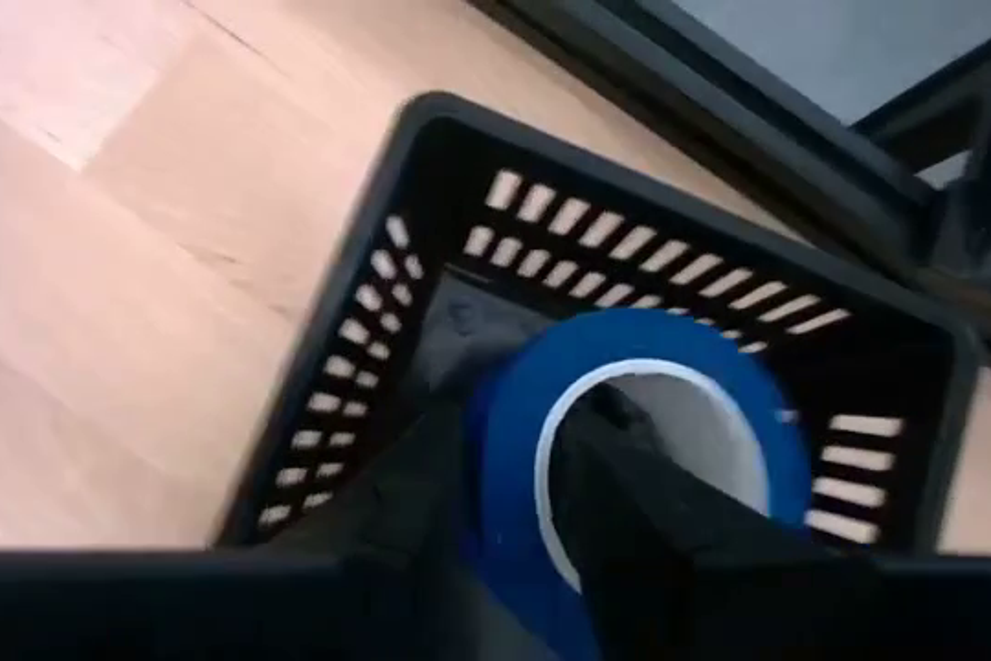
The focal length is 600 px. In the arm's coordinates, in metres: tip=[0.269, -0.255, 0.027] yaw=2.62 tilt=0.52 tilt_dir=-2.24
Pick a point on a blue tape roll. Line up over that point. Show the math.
Blue tape roll: at (643, 349)
Spot straight below the gripper: (513, 430)
Gap right in the picture ≈ 0.023 m
Gap up in the picture ≈ 0.014 m
Picture right, in the arm's axes = (cos(yaw), sin(yaw)) = (cos(2.62), sin(2.62)) = (-0.867, 0.498)
Picture up, in the arm's axes = (-sin(yaw), cos(yaw)) = (-0.498, -0.867)
Move = gap right × picture right + gap up × picture up = 0.023 × (-0.867, 0.498) + 0.014 × (-0.498, -0.867) = (-0.027, -0.001) m
New position = tip + move = (0.269, -0.255) + (-0.027, -0.001) = (0.242, -0.256) m
Length of the move = √((-0.027)² + (-0.001)²) = 0.027 m
Lined up already (within 0.02 m)? 0.027 ≥ 0.02, so no
